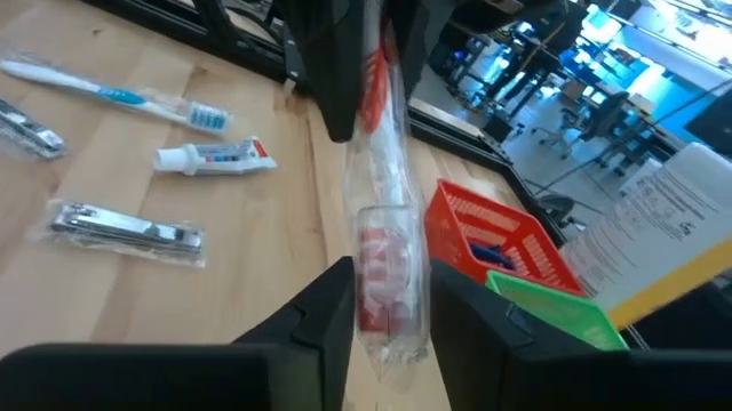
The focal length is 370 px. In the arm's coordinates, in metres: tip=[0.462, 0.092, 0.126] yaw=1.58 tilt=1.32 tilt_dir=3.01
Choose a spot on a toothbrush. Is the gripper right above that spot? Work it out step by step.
Toothbrush: at (207, 119)
Going straight down, the gripper lands at: (398, 271)
Error right in the picture: about -0.105 m
Error up in the picture: about 0.233 m
Picture right, in the arm's axes = (cos(yaw), sin(yaw)) = (cos(1.58), sin(1.58)) = (-0.009, 1.000)
Picture up, in the arm's axes = (-sin(yaw), cos(yaw)) = (-1.000, -0.009)
Move = error right * picture right + error up * picture up = -0.105 * (-0.009, 1.000) + 0.233 * (-1.000, -0.009) = (-0.232, -0.107) m
Goal = tip + move = (0.462, 0.092) + (-0.232, -0.107) = (0.230, -0.015) m
Distance to move = sqrt((-0.232)^2 + (-0.107)^2) = 0.255 m
Lined up (within 0.02 m)? 0.255 >= 0.02, so no
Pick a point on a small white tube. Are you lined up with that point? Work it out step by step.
Small white tube: at (191, 159)
Going straight down, the gripper lands at: (398, 271)
Error right in the picture: about -0.095 m
Error up in the picture: about 0.167 m
Picture right, in the arm's axes = (cos(yaw), sin(yaw)) = (cos(1.58), sin(1.58)) = (-0.009, 1.000)
Picture up, in the arm's axes = (-sin(yaw), cos(yaw)) = (-1.000, -0.009)
Move = error right * picture right + error up * picture up = -0.095 * (-0.009, 1.000) + 0.167 * (-1.000, -0.009) = (-0.166, -0.097) m
Goal = tip + move = (0.462, 0.092) + (-0.166, -0.097) = (0.296, -0.005) m
Distance to move = sqrt((-0.166)^2 + (-0.097)^2) = 0.192 m
Lined up (within 0.02 m)? 0.192 >= 0.02, so no
